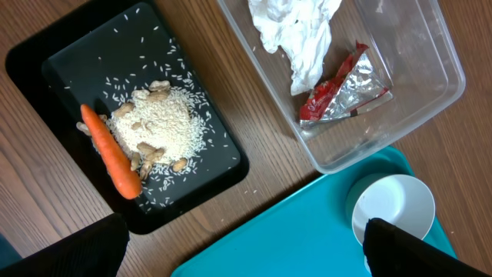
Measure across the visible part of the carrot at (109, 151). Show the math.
Physical size ≈ 13.4 cm
Edges: (83, 105), (135, 196)
Size in the image = √((135 − 83)² + (196 − 105)²) = 105 px
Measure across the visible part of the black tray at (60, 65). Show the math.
Physical size ≈ 27.6 cm
Edges: (67, 15), (185, 212)
Size in the image = √((185 − 67)² + (212 − 15)²) = 230 px
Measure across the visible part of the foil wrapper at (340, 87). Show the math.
Physical size ≈ 10.8 cm
Edges: (300, 108), (374, 71)
Size in the image = √((374 − 300)² + (108 − 71)²) = 83 px
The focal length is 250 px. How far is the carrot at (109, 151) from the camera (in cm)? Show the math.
Distance from the camera = focal length × physical size / size in the image = 250 × 13.4 / 105 = 31.9 cm
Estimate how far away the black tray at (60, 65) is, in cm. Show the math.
Distance from the camera = focal length × physical size / size in the image = 250 × 27.6 / 230 = 30.0 cm
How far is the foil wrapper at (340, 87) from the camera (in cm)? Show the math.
Distance from the camera = focal length × physical size / size in the image = 250 × 10.8 / 83 = 32.5 cm
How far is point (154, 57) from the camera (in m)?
0.322
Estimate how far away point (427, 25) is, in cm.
25.8
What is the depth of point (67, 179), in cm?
34.8
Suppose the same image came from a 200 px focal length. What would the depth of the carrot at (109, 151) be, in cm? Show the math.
Distance from the camera = focal length × physical size / size in the image = 200 × 13.4 / 105 = 25.5 cm
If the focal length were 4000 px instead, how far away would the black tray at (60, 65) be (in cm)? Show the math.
Distance from the camera = focal length × physical size / size in the image = 4000 × 27.6 / 230 = 480.0 cm
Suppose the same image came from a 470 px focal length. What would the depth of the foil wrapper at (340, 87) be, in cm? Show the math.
Distance from the camera = focal length × physical size / size in the image = 470 × 10.8 / 83 = 61.2 cm
